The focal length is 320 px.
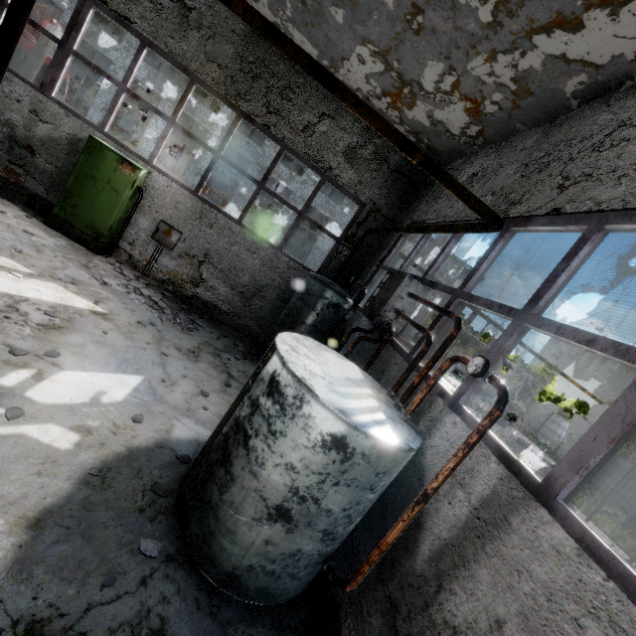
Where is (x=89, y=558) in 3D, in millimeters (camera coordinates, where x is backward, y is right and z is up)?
(-2686, -1926, -2035)

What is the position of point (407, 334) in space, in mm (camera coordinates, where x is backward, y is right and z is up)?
(-35719, 10102, -1842)

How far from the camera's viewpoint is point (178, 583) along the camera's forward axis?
9.55ft

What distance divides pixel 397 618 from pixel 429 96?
25.9ft

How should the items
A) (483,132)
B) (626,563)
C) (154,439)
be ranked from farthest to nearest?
(483,132) > (154,439) > (626,563)

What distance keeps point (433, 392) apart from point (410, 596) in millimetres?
1961

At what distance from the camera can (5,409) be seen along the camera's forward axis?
11.0 ft

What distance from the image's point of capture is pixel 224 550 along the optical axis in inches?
120

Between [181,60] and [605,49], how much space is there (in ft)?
27.5

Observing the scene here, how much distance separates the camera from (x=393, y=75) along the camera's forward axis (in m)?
6.32

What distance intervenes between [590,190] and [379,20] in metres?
4.46

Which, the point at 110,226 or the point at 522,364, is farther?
the point at 522,364

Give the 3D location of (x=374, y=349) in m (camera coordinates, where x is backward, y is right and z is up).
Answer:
(-5.90, 1.04, -0.58)

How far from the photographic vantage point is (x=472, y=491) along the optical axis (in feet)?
8.95

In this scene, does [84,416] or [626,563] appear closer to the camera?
[626,563]

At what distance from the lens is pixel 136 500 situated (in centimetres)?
334

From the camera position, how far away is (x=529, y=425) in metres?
37.3

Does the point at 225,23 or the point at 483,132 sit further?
the point at 225,23

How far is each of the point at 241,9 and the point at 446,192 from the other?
5.64 m

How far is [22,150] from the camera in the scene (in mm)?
7863

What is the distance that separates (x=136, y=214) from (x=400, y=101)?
279 inches

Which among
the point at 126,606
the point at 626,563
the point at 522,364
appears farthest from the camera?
the point at 522,364

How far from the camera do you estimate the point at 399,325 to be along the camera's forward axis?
5609 mm
